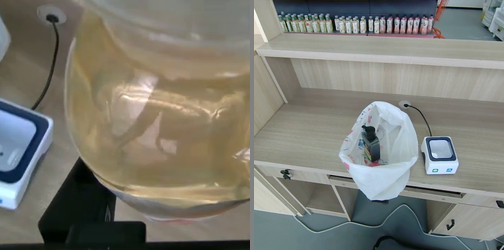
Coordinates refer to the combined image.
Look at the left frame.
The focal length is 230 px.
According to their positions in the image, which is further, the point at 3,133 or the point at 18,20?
the point at 18,20

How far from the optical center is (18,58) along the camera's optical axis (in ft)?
1.487

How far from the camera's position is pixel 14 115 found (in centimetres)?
31.2

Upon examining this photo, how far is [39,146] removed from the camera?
11.98 inches

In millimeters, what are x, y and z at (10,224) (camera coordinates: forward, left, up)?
(317, 148, -130)

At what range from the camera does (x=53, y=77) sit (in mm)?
457

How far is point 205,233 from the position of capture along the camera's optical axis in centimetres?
39.9

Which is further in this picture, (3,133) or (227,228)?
(227,228)

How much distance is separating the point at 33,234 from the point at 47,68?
0.296m

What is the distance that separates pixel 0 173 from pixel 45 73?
0.234m

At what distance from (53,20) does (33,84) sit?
207 millimetres

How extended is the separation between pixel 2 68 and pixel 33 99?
0.081 m

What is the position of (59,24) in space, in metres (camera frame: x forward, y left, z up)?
(0.551, 0.151, 0.237)

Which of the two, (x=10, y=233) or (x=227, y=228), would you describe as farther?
(x=227, y=228)

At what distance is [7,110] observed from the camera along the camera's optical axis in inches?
12.30

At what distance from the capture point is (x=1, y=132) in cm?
30.2

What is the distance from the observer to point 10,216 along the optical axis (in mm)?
321
